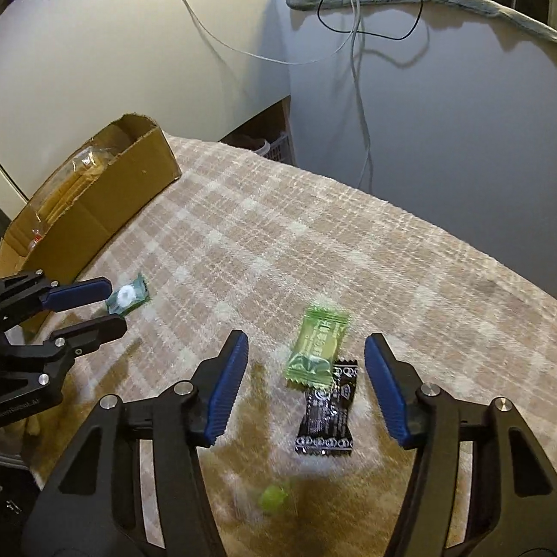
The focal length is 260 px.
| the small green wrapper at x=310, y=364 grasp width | 0.023 metres |
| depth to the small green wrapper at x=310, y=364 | 0.129 metres |
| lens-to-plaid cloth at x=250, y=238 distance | 0.186 metres |
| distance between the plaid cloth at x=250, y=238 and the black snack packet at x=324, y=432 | 0.135 metres |
